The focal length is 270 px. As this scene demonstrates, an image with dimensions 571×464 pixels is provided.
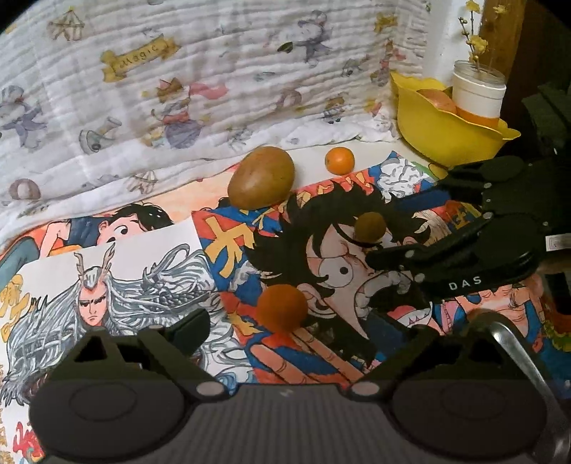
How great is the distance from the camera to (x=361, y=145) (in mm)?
352

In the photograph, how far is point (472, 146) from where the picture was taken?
0.894ft

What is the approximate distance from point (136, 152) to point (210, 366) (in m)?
0.21

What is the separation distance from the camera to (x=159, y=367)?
70 mm

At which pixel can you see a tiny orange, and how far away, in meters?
(339,160), 0.285 meters

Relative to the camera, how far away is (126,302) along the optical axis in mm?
179

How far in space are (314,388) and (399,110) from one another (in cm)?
40.5

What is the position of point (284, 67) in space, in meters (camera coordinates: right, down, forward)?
(-0.004, -0.197, 0.240)

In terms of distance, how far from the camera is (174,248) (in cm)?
21.6

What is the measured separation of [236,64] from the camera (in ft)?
0.70

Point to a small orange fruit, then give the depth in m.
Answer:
(281, 308), 0.165 m

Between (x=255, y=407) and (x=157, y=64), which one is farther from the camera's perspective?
(x=157, y=64)

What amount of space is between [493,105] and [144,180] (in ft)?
1.43

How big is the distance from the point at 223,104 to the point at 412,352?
268mm

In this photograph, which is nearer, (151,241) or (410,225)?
(151,241)

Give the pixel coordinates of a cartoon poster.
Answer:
[228, 250]

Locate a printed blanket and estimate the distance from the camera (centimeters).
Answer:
(213, 89), 22.1 centimeters

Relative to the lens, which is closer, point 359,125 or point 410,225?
point 410,225

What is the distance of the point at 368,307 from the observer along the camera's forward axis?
19.4 centimetres

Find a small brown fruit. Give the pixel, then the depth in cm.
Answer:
(369, 226), 22.2 cm

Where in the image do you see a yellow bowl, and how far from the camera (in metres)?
(439, 131), 0.285 metres

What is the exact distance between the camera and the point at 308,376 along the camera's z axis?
0.525 feet

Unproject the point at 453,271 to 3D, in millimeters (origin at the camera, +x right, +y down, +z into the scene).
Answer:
(97, 14, 132)
